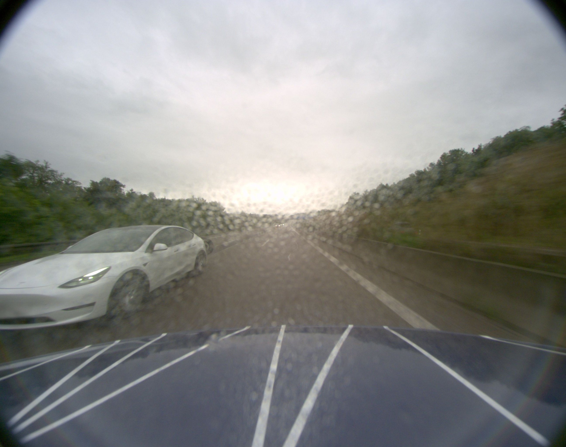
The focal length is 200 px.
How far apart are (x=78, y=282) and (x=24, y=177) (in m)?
21.8

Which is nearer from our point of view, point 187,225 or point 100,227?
point 100,227

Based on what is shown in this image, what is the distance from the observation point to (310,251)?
11.5 metres

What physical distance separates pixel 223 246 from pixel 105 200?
4339 centimetres

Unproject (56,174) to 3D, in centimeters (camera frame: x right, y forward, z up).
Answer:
(-6408, 5603, 1454)

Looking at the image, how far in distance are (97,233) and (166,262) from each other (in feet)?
57.1

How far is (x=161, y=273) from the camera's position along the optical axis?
4333 mm

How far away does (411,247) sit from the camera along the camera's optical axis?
552cm

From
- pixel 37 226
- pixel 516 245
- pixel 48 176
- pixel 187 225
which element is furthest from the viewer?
pixel 48 176

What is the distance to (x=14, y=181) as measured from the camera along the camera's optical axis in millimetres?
14791

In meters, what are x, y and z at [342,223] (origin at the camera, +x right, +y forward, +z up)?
(4.02, 13.62, 0.16)

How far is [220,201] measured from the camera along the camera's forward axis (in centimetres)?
5061

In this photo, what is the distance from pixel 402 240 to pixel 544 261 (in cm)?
318

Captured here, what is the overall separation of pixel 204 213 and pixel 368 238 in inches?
1391

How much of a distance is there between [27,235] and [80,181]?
7090cm

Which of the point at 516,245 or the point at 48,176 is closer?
the point at 516,245

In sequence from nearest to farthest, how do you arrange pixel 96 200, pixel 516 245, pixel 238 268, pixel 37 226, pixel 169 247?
pixel 516 245 → pixel 169 247 → pixel 238 268 → pixel 37 226 → pixel 96 200

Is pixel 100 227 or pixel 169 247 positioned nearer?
pixel 169 247

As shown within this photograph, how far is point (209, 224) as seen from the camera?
42603 mm

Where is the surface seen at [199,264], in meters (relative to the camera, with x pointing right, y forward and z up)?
(-2.68, 6.26, -1.21)

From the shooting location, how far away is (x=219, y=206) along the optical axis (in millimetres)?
49648

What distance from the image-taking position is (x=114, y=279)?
3218 mm

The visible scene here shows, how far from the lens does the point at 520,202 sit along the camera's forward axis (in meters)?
3.88
